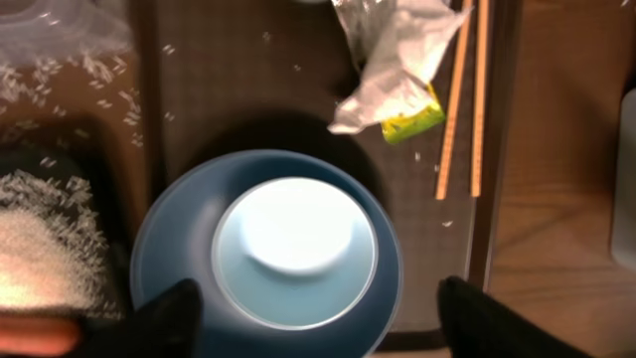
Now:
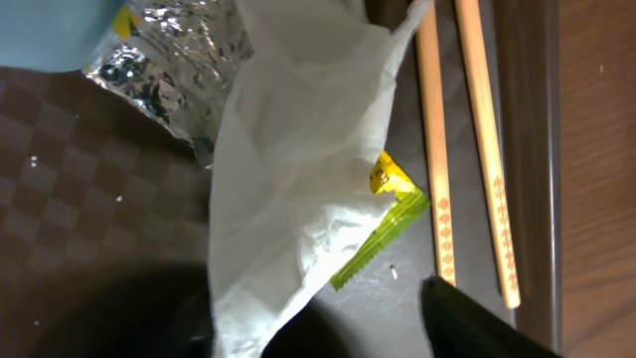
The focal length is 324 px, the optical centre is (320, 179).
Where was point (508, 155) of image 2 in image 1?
[487, 106]
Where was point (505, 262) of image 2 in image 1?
[475, 166]
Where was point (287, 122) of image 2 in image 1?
[411, 37]
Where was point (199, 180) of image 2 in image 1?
[339, 73]
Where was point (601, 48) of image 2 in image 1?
[536, 70]
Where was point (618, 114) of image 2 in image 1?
[540, 106]
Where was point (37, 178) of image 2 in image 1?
[264, 46]
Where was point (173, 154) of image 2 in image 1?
[333, 56]
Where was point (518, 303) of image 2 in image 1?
[478, 194]
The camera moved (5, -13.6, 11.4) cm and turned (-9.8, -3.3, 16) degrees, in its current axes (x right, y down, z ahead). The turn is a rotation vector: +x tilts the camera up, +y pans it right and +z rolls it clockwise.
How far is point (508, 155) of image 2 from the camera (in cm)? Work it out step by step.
Same point in image 1: (487, 106)
Lens distortion: small
Without the rotation = (487, 106) rotated by (9.8, 3.3, -16) degrees = (486, -10)
Shift in y = -10 - 155 = -165 px
Pixels from centre = -10 - 179 = -189 px
Depth = (focal length * move down - pixels from centre * move ahead) / shift = (324 * (-13.6) - (-189) * 11.4) / (-165) = (-4406.4 - (-2154.6)) / (-165) = -2251.8 / (-165) = 13.6 cm
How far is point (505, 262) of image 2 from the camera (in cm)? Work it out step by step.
Same point in image 1: (475, 166)
Lens distortion: small
Without the rotation = (475, 166) rotated by (9.8, 3.3, -16) degrees = (486, 61)
Shift in y = 61 - 262 = -201 px
Pixels from centre = 61 - 179 = -118 px
Depth = (focal length * move down - pixels from centre * move ahead) / shift = (324 * (-13.6) - (-118) * 11.4) / (-201) = (-4406.4 - (-1345.2)) / (-201) = -3061.2 / (-201) = 15.2 cm
